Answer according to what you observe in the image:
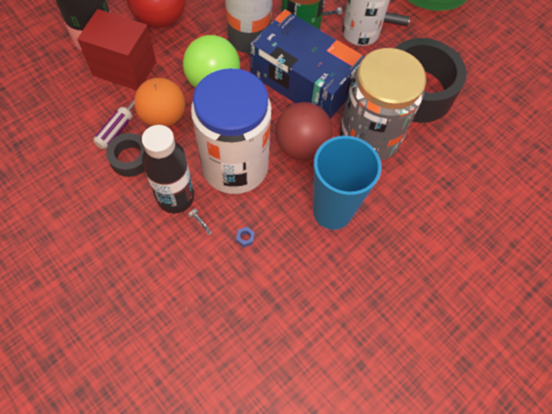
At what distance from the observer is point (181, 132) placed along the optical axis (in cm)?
67.1

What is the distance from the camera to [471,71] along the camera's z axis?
732 millimetres

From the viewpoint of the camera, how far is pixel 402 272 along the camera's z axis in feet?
1.98

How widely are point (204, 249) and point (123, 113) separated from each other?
20.3 cm

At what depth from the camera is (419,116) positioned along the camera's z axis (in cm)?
67.8

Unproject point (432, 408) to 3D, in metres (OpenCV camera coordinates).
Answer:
(0.160, 0.206, 0.542)

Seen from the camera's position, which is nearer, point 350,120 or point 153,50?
point 350,120

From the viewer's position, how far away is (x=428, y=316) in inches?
22.94

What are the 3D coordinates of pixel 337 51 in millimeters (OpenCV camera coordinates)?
(77, -193, 658)

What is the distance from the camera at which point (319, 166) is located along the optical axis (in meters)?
0.56

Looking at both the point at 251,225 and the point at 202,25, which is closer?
the point at 251,225

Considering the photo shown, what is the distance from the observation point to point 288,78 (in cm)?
66.2

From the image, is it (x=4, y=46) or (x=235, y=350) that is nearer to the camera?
(x=235, y=350)

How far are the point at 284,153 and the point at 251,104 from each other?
148 millimetres

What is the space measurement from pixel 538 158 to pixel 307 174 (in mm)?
297

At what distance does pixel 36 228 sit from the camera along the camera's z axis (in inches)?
23.96

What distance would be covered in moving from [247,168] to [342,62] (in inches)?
7.42
